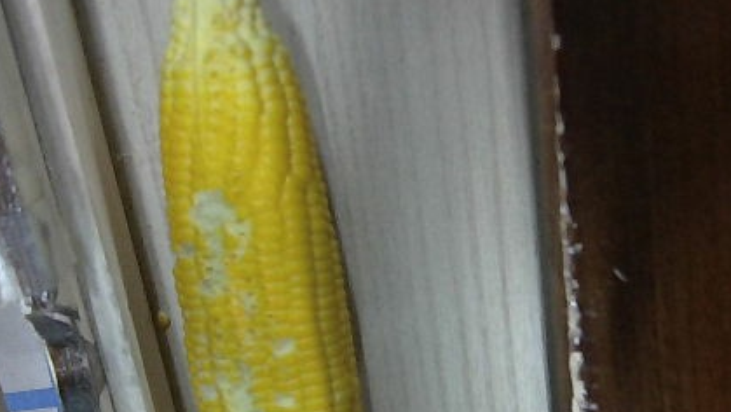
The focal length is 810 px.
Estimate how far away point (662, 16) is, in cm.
17.6
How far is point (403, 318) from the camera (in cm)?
26.4
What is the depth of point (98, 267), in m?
0.213
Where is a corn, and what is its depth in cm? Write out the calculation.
Location: (253, 233)
Edge pixels: (175, 253), (334, 228)
Span in the image = sqrt((334 - 175)^2 + (253 - 228)^2) = 161 px
Actual span: about 4.5 cm
Distance from the camera = focal length * actual span / span in the image = 810 * 4.5 / 161 = 22.6 cm
